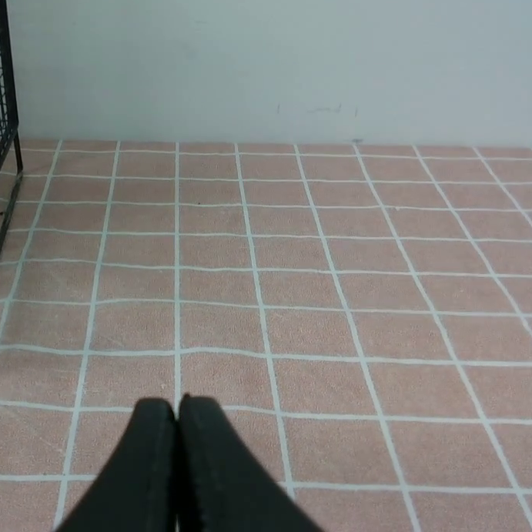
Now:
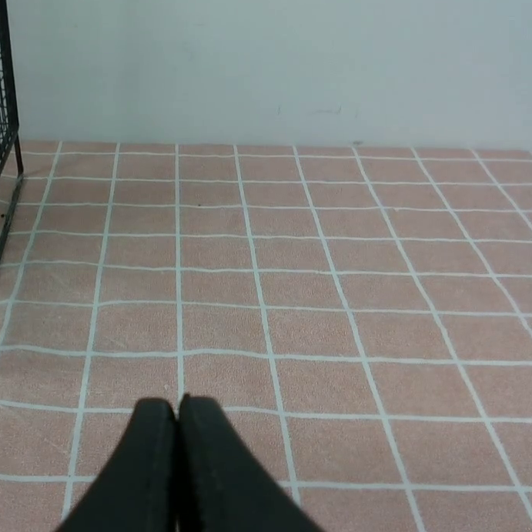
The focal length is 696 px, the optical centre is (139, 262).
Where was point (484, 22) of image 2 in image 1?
[487, 20]
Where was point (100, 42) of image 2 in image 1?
[100, 39]
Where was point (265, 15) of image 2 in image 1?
[266, 12]
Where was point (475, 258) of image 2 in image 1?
[476, 257]
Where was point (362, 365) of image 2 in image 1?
[360, 365]
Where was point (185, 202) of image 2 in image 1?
[185, 200]
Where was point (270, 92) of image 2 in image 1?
[271, 89]
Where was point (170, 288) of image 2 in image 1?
[168, 286]
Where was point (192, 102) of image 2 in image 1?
[192, 100]
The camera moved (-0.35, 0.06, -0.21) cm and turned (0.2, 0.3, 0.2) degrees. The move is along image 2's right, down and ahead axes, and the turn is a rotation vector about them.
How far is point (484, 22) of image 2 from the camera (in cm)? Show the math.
Same point in image 1: (487, 20)
Lens distortion: small
Without the rotation = (487, 20) rotated by (-0.2, -0.3, -0.2) degrees = (481, 22)
Shift in x = 481 - 484 = -3 px, too small to triangulate
Estimated depth ≈ 57.6 cm
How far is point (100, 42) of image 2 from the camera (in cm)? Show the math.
Same point in image 1: (100, 39)
Lens distortion: small
Without the rotation = (100, 39) rotated by (-0.2, -0.3, -0.2) degrees = (96, 42)
Shift in x = 96 - 100 = -4 px, too small to triangulate
Estimated depth ≈ 59.1 cm
